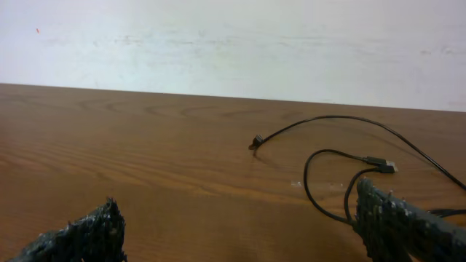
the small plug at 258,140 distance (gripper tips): 346 millimeters
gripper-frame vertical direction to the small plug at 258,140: down
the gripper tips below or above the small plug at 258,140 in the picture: below
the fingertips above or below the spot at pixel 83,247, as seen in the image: above
